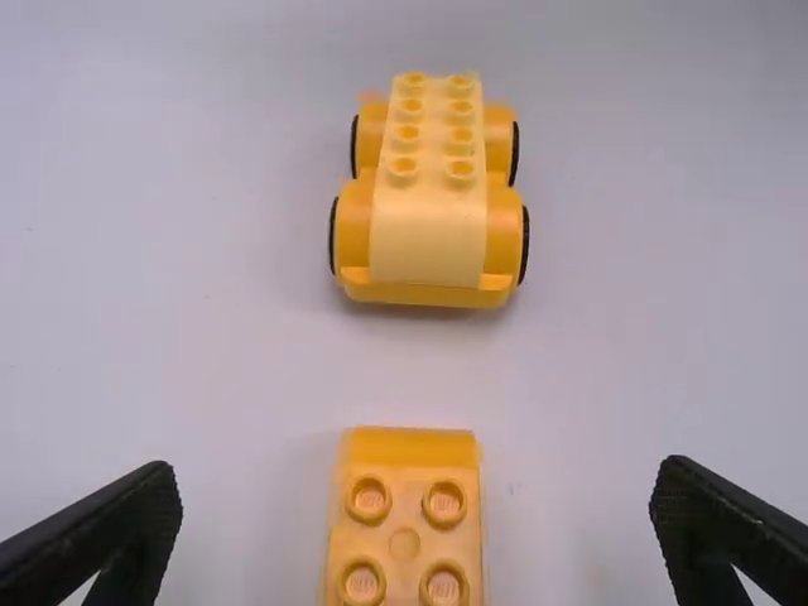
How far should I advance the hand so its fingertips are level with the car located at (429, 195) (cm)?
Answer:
Roughly 6.7 cm.
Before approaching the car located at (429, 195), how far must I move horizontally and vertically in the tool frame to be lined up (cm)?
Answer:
Right by 0.4 cm, up by 4.0 cm.
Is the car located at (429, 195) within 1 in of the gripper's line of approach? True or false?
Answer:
False.
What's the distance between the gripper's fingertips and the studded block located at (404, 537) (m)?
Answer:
Roughly 0.012 m.
